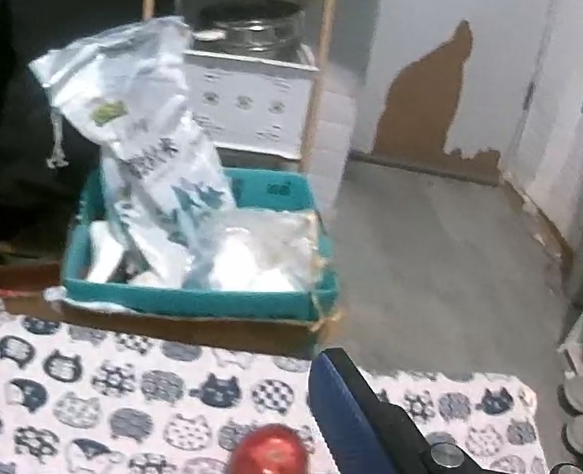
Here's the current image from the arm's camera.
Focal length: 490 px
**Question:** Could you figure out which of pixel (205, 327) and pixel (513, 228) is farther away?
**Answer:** pixel (513, 228)

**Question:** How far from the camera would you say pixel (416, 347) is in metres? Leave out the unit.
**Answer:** 1.098

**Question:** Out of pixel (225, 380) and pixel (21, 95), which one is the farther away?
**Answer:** pixel (21, 95)

